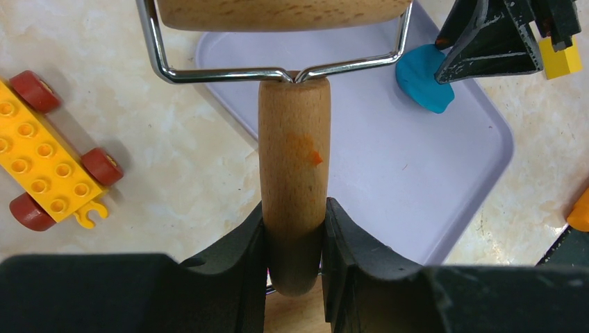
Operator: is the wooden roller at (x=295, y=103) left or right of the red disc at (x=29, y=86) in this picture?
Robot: Right
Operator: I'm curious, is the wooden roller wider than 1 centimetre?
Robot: Yep
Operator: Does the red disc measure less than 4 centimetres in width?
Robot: Yep
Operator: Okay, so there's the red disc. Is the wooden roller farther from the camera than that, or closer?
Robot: Closer
